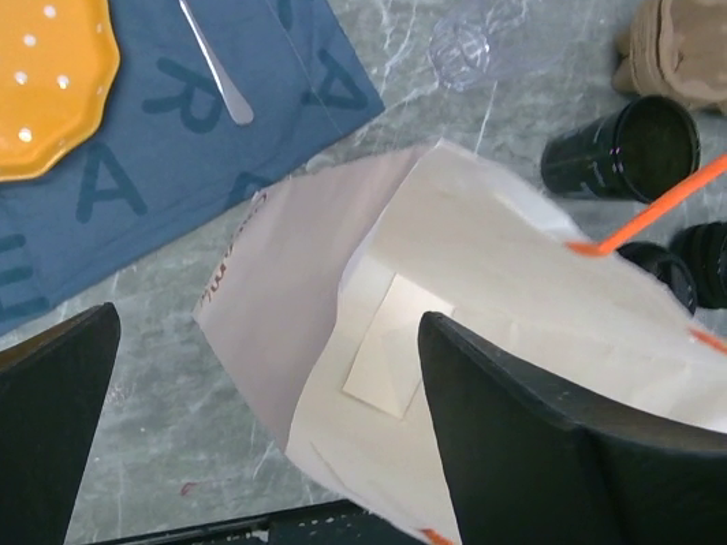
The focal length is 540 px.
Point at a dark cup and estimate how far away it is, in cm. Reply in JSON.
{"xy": [634, 153], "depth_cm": 43.2}
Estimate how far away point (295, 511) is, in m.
0.442
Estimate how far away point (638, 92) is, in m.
0.502
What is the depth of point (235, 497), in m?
0.427
